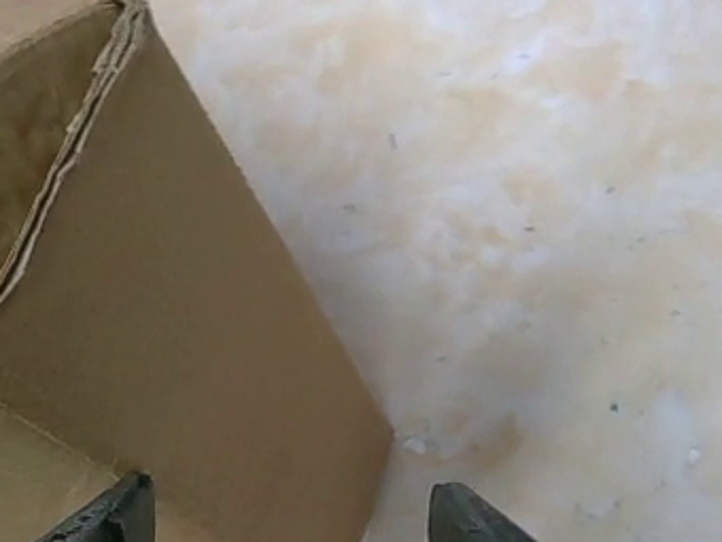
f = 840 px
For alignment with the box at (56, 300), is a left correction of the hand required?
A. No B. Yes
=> B.
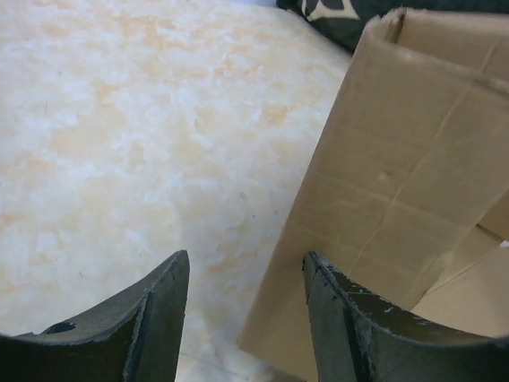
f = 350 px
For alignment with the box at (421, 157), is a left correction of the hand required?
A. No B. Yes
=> A.
